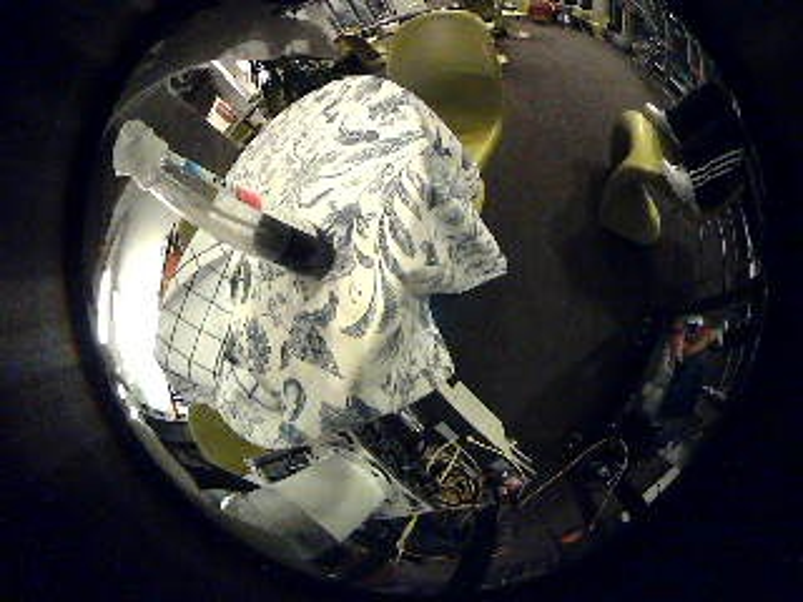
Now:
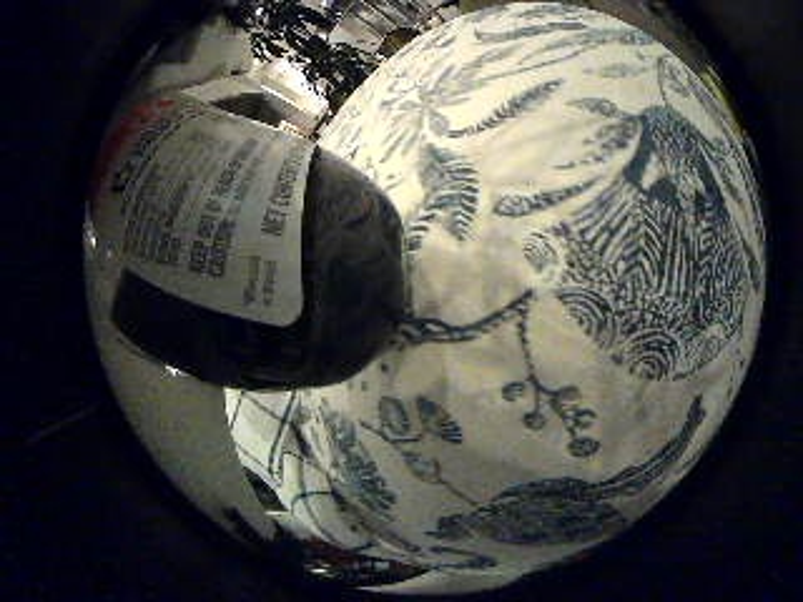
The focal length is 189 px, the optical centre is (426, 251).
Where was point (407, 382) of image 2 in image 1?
[275, 290]
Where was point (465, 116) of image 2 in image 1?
[305, 197]
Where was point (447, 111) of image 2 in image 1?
[302, 191]
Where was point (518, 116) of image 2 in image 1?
[315, 204]
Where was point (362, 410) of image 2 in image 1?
[262, 309]
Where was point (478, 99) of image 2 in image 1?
[311, 189]
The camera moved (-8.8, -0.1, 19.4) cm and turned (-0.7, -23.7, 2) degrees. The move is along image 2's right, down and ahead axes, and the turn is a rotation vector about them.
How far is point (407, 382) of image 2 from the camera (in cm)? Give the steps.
In image 1: (275, 290)
Lens distortion: too large to triangulate
Depth by eye ≈ 6.6 cm
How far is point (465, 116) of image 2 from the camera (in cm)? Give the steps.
In image 1: (305, 197)
Lens distortion: too large to triangulate
Depth by eye ≈ 9.0 cm
